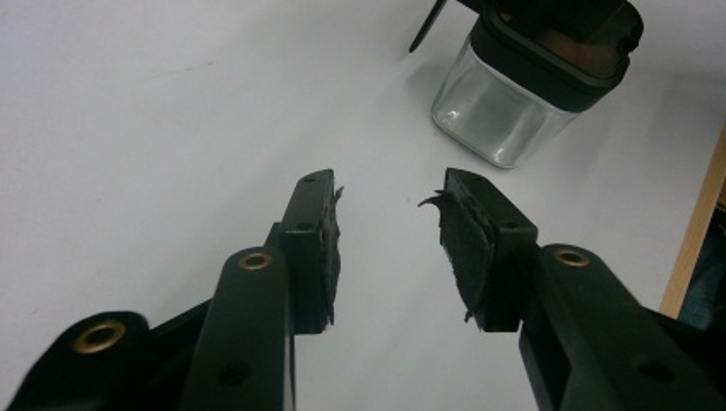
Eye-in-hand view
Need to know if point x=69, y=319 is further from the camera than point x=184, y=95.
No
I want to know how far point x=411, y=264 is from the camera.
About 211 mm
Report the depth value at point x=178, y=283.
About 186 mm
